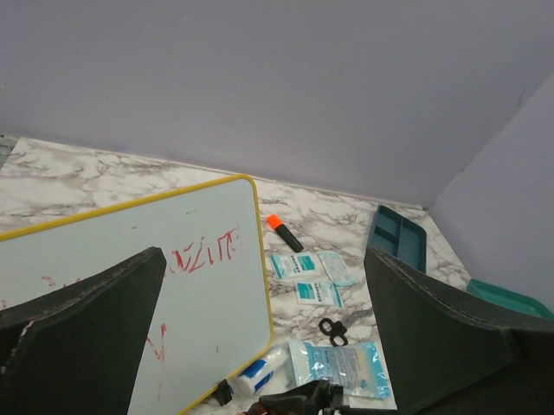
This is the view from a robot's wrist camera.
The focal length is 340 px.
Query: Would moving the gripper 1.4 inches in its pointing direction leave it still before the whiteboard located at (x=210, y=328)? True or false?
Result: true
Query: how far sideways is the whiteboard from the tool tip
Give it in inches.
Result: left 3.3 inches
